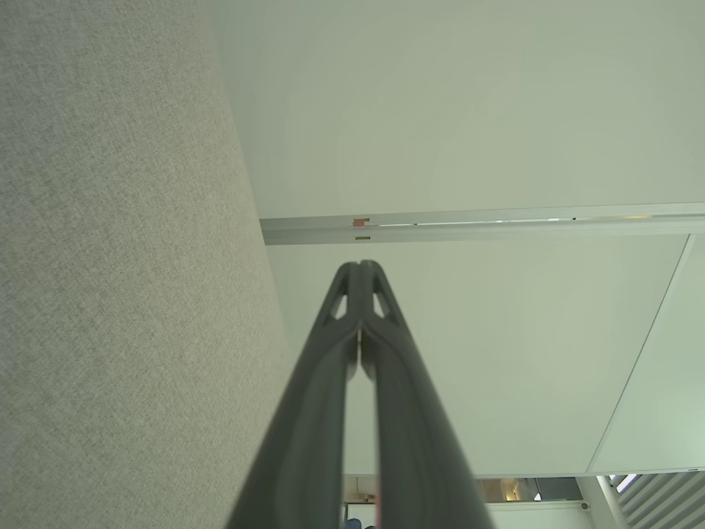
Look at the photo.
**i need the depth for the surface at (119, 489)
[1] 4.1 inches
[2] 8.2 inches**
2

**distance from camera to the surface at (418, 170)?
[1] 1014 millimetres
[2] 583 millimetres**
2

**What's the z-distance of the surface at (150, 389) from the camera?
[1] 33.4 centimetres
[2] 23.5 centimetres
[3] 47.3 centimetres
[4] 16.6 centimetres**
2

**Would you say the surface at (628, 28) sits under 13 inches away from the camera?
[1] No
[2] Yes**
1

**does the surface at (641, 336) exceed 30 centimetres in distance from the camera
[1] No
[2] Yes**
2

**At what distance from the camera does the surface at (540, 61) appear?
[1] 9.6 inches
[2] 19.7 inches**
2

